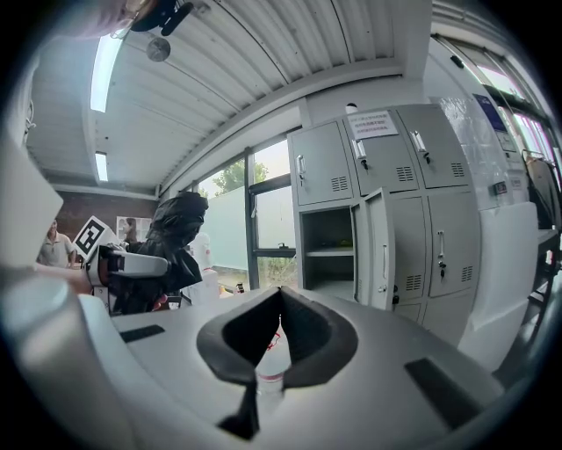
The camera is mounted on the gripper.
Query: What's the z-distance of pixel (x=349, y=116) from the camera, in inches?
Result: 20.0 inches
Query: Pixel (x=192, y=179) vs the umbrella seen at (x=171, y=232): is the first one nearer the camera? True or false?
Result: false
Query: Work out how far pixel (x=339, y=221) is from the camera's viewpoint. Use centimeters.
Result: 90.9 centimeters
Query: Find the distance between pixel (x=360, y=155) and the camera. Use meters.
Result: 0.492 meters
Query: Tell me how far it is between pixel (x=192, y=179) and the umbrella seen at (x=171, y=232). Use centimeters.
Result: 304.6 centimeters
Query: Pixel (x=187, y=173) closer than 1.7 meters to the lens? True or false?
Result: false
